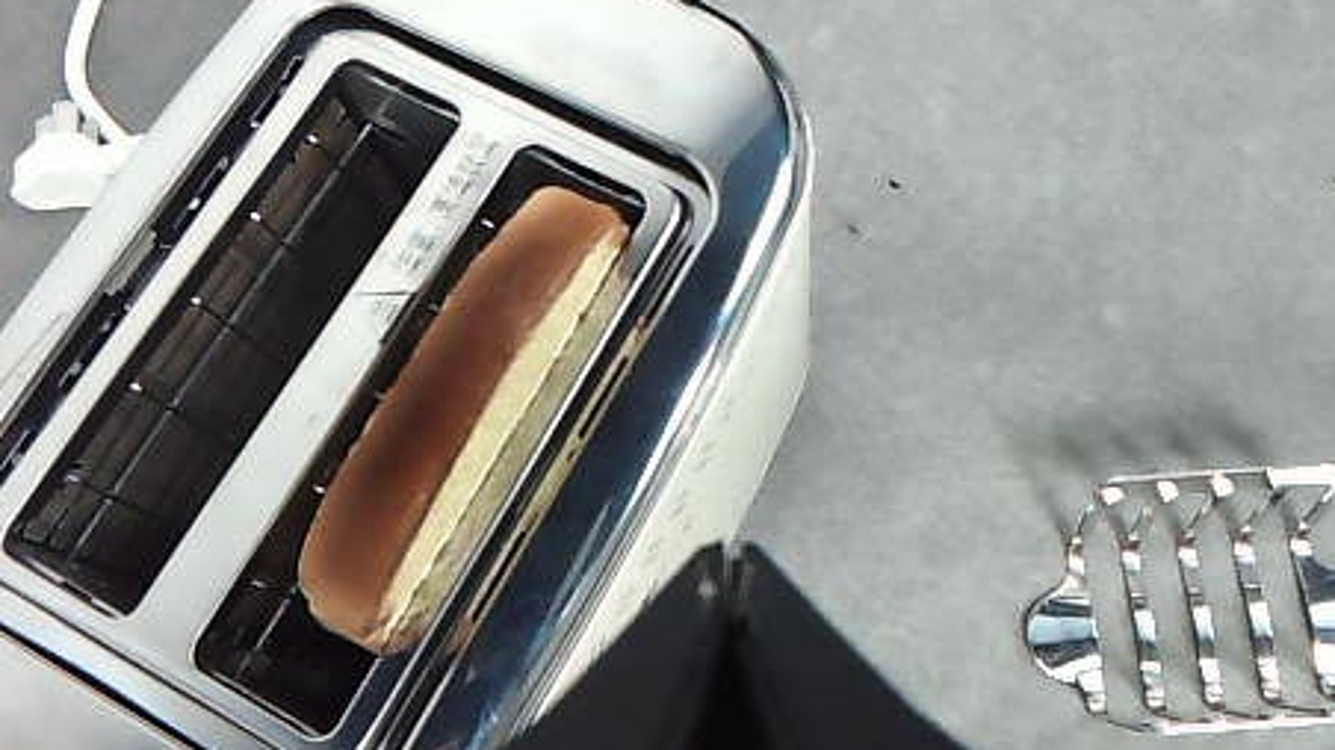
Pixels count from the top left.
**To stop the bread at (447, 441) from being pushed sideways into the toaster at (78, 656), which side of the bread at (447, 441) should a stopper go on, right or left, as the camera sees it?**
Left.

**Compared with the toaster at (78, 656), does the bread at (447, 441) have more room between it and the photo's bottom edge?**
Yes.

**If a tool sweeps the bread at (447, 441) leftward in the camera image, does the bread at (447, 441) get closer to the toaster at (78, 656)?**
Yes.

